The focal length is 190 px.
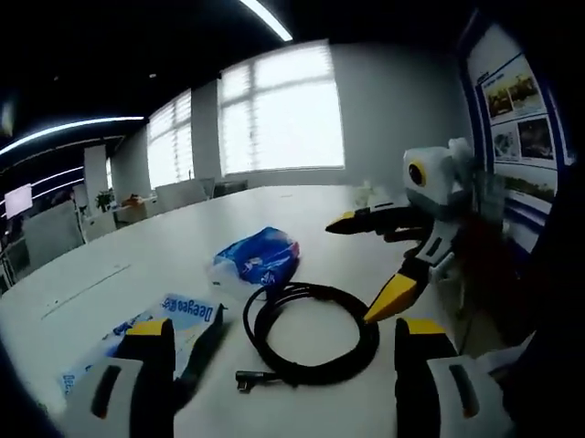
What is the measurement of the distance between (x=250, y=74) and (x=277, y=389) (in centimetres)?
302.9

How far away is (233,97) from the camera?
2.21 m

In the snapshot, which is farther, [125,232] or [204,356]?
[125,232]

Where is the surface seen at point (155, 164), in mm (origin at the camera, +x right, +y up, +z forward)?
(-2935, 1500, 3363)

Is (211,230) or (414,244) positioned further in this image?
(211,230)

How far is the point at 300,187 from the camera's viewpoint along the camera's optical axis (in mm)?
1481

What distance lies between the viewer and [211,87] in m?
2.24

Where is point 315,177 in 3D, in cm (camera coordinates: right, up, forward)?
(31.1, 62.1, 211.7)

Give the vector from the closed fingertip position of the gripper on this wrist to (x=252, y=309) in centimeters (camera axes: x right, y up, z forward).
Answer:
(-4.0, -4.2, 9.1)

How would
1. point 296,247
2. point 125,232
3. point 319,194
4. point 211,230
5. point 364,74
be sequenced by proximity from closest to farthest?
point 296,247 → point 211,230 → point 125,232 → point 319,194 → point 364,74

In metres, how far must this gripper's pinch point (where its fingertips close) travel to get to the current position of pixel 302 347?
0.07

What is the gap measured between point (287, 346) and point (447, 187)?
0.21m

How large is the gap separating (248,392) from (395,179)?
2.10 metres

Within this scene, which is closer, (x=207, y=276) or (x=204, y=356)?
(x=204, y=356)

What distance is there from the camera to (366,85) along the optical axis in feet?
4.96

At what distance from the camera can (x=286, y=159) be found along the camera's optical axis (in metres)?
2.22

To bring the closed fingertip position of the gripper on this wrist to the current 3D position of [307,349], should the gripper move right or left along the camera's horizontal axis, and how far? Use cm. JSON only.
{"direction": "right", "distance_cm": 2.0}

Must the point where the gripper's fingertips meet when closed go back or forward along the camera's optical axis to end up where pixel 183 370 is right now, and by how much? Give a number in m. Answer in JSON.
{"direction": "back", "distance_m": 0.018}

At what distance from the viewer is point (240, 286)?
23.4 centimetres

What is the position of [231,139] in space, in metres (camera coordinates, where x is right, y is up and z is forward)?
(-0.802, 1.322, 2.437)

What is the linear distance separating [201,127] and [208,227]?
9.291 feet

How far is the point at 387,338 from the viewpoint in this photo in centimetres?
15.0

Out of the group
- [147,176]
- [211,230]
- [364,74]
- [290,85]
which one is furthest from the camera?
[147,176]

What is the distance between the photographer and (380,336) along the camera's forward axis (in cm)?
15.5

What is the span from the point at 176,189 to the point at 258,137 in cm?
141.2

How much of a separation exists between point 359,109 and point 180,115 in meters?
3.11

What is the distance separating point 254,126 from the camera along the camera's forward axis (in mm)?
2240
